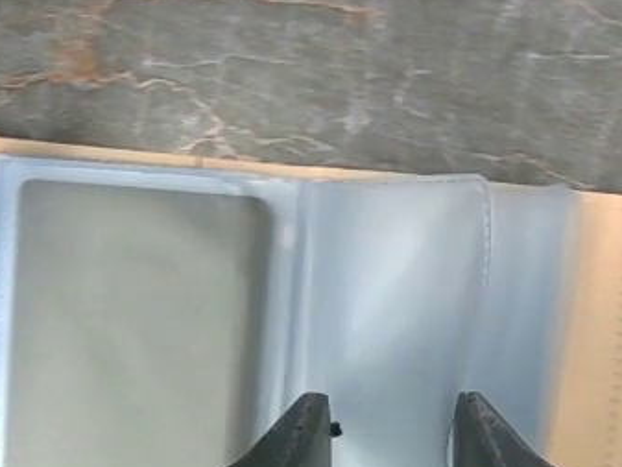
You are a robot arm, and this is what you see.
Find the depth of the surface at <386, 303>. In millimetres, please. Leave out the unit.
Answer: 160
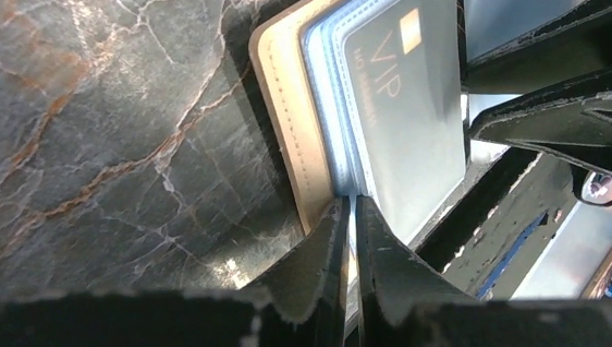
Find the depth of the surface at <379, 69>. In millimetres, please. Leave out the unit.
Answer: 127
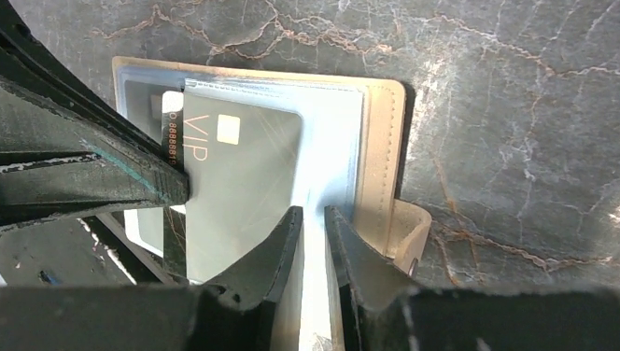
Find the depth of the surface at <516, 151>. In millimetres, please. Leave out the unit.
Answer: 121
